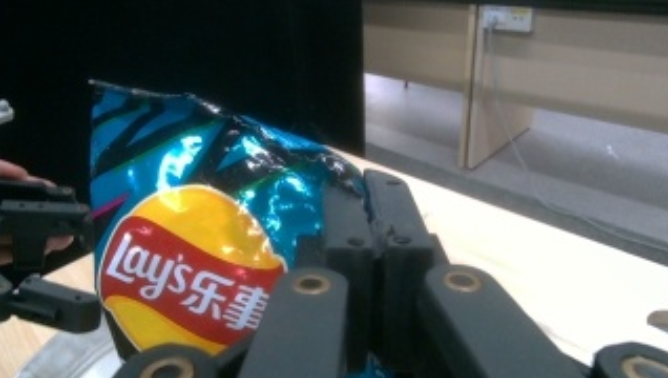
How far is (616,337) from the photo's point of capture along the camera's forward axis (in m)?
0.412

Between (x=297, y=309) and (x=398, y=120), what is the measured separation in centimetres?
241.9

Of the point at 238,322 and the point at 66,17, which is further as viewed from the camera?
the point at 66,17

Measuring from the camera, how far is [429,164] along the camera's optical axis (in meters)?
1.995

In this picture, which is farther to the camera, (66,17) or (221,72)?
(221,72)

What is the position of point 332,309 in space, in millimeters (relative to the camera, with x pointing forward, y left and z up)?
(66, 0, -17)

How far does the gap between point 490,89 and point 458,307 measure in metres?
1.778

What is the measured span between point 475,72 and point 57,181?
1426 mm

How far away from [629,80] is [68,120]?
1614 millimetres

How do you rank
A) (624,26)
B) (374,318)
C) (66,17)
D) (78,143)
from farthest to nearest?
(624,26) > (78,143) > (66,17) > (374,318)

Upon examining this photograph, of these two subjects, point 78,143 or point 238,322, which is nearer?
point 238,322

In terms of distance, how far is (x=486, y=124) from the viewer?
6.074 ft

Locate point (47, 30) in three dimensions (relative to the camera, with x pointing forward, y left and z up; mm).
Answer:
(1083, 705, 390)

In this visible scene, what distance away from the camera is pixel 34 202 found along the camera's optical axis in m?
0.282

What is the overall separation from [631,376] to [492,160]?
6.679 feet

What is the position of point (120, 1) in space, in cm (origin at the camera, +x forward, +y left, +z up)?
(118.0, 56.8, 50.1)

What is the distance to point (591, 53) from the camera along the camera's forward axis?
1.421m

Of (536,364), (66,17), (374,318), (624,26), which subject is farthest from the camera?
(624,26)

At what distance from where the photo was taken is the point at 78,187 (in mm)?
1263

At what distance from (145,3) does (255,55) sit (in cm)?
38.6

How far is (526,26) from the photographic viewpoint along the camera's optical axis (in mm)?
1504

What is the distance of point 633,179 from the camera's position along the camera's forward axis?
1.780 m

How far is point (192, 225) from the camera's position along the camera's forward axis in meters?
0.109
